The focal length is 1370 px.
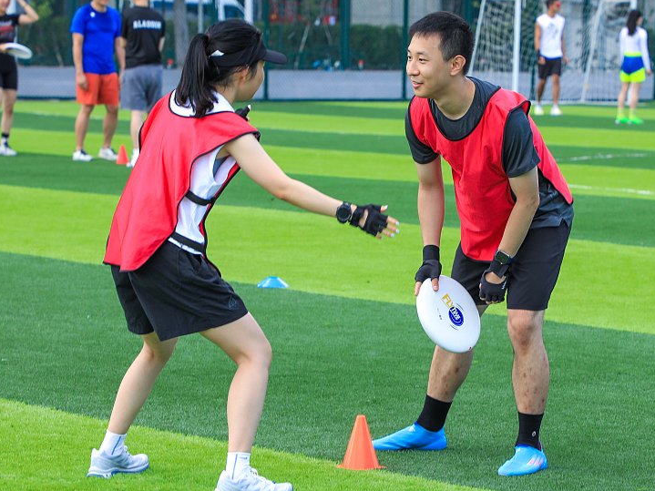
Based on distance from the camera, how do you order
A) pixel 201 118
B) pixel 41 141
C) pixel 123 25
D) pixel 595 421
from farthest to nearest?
pixel 41 141
pixel 123 25
pixel 595 421
pixel 201 118

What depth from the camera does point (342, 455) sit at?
17.9ft

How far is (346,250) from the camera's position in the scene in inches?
418

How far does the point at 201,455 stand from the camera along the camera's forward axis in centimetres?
537

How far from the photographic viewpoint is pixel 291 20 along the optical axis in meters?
34.8

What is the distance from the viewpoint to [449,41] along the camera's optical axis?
197 inches

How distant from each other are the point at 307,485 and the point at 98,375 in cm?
197

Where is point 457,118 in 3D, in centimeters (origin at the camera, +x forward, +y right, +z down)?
(510, 48, -47)

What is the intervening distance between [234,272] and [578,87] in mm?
25790

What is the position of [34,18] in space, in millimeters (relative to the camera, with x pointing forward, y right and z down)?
(17341, -3741, -2894)

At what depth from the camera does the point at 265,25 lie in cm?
3106

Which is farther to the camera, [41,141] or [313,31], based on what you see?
[313,31]

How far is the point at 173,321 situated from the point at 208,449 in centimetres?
97

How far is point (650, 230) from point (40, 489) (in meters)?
7.72

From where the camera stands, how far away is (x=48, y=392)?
6321 mm

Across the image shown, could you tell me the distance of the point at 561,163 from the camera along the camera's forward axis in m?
17.2

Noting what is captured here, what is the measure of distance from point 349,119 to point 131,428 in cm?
2016

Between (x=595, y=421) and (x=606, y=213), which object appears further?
(x=606, y=213)

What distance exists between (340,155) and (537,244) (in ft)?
42.5

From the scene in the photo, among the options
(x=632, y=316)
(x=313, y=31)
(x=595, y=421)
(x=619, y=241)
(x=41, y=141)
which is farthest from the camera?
(x=313, y=31)

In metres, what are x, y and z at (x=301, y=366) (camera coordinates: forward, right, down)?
(6.88, -0.13, 0.61)

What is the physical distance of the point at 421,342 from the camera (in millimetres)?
7504
